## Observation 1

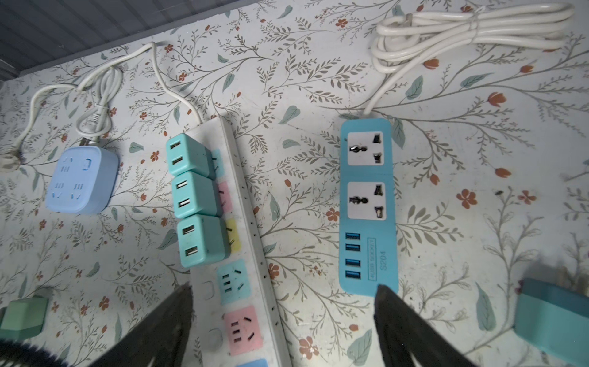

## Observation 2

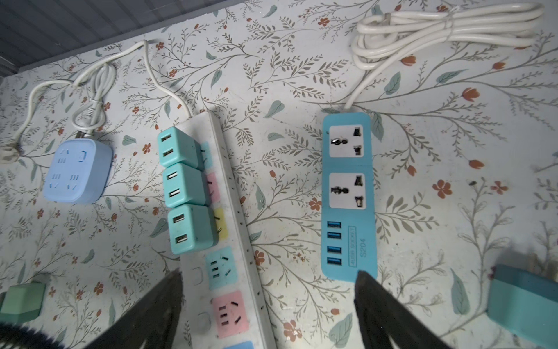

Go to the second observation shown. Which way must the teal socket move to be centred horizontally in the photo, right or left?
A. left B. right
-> B
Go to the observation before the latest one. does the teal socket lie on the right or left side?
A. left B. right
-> A
